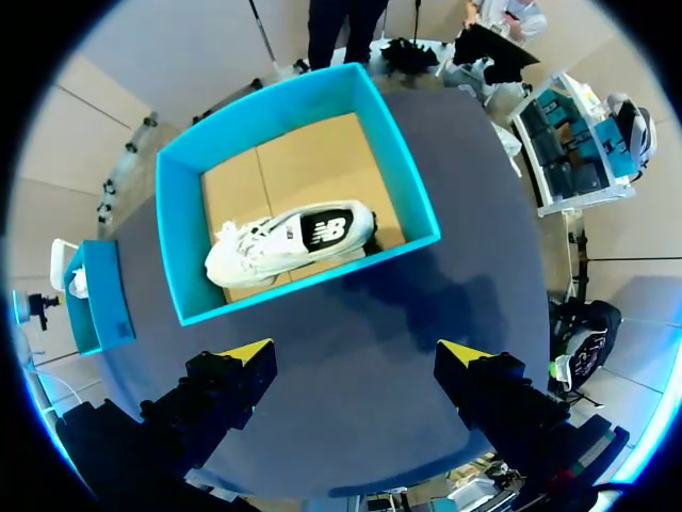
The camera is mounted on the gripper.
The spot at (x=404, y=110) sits 390 millimetres from the camera.
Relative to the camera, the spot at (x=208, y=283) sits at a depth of 337 millimetres.
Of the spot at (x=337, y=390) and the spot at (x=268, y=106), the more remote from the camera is the spot at (x=337, y=390).
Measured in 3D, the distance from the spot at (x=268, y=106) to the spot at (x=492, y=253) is 494 millimetres.
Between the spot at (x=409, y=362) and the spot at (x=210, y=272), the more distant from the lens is the spot at (x=409, y=362).
